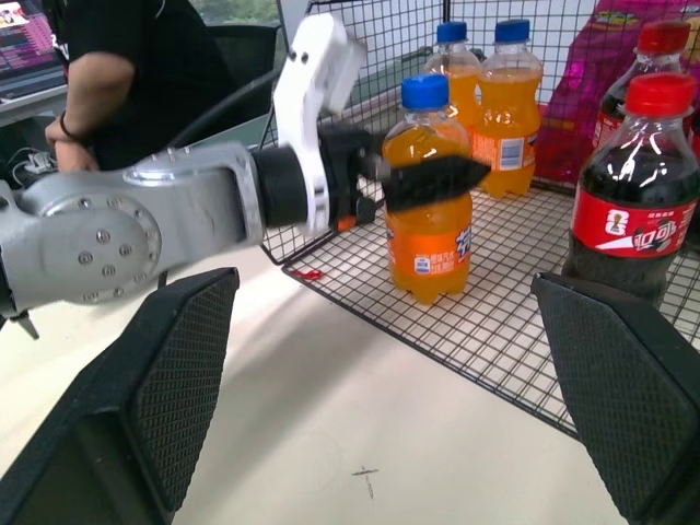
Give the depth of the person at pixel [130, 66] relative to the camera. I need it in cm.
81.8 cm

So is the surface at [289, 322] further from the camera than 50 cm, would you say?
nope

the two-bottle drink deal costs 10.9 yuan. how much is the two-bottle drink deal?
10.9 yuan

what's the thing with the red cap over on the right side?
it's a bottle of cola with a red label.

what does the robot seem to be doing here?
it looks like a robot arm is picking up or placing a drink bottle on a wire rack.

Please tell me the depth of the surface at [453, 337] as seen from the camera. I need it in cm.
30.6 cm

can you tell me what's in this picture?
a robot arm's gripper is around a bottle of orange soda on a wire rack, with more soda bottles nearby and a person in the background.

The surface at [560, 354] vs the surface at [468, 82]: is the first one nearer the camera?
yep

